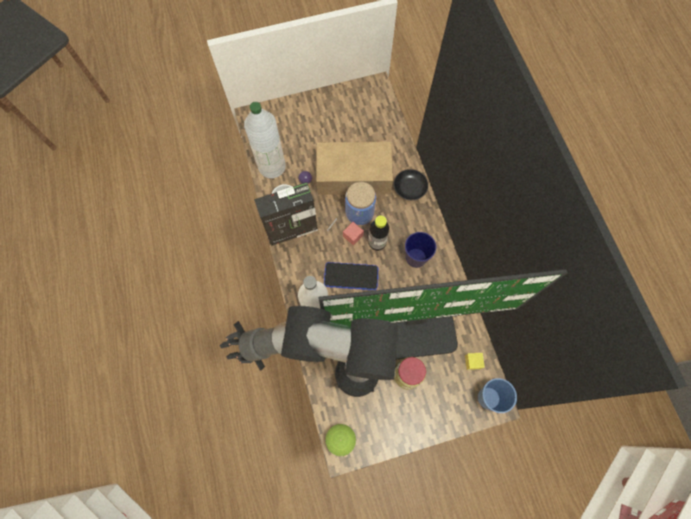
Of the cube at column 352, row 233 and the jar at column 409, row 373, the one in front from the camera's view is the jar.
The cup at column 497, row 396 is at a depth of one hundred thirty-six centimetres.
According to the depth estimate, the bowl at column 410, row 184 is one hundred fifty-eight centimetres from the camera.
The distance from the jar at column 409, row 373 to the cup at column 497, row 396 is twenty-eight centimetres.
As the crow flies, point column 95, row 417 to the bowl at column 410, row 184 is one hundred seventy-two centimetres.
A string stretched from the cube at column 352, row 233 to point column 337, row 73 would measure fifty-eight centimetres.
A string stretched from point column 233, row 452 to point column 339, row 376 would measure one hundred fourteen centimetres.
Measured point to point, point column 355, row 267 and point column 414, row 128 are one hundred forty-four centimetres apart.
